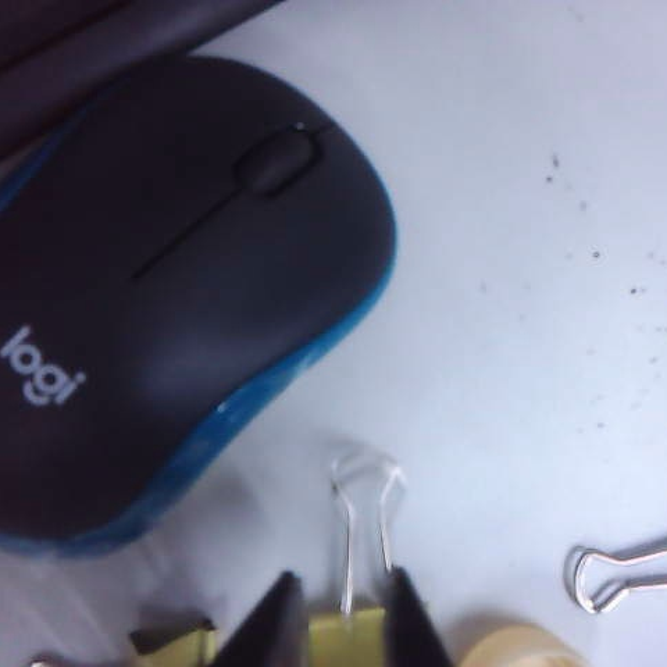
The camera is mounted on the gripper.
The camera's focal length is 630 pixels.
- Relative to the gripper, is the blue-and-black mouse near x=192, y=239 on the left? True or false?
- true
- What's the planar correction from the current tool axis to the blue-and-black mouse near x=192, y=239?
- Go 0.9 inches left and 1.8 inches up.
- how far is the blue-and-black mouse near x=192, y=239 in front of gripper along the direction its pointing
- 1.0 inches more.
